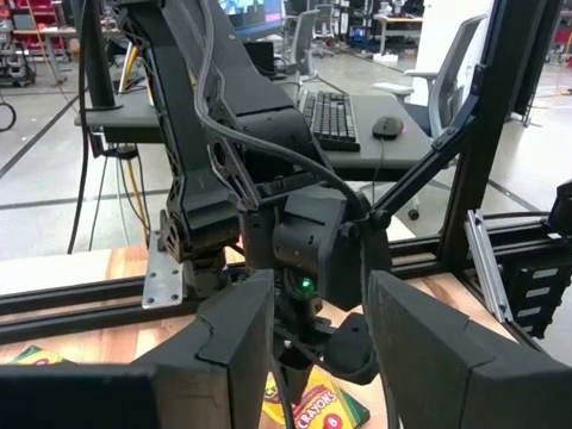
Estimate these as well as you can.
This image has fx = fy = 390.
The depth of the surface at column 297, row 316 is 31.9 centimeters.
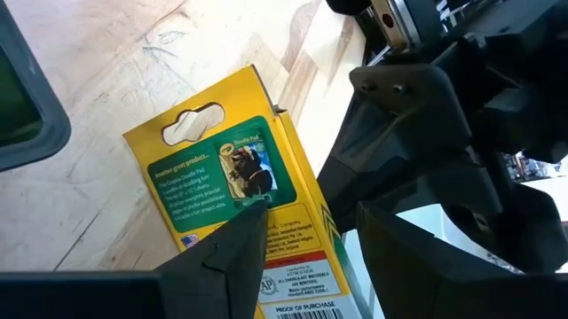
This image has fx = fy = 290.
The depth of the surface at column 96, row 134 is 11.8 centimeters.
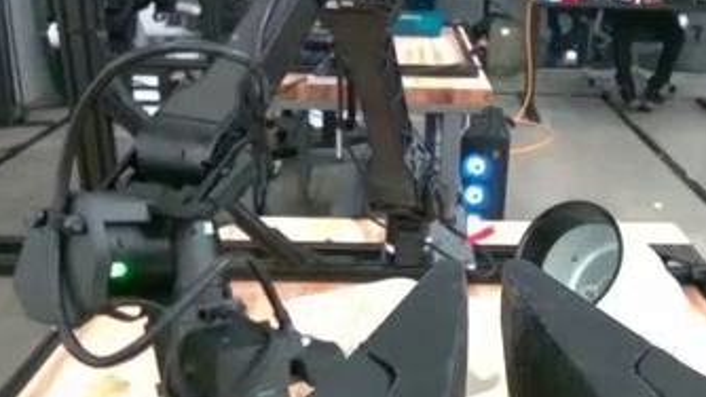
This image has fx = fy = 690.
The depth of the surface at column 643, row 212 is 274.2 centimeters.
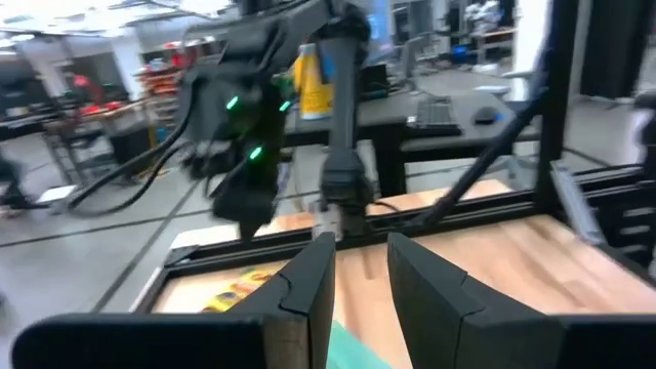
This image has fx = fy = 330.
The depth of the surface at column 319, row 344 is 7.3 centimeters.
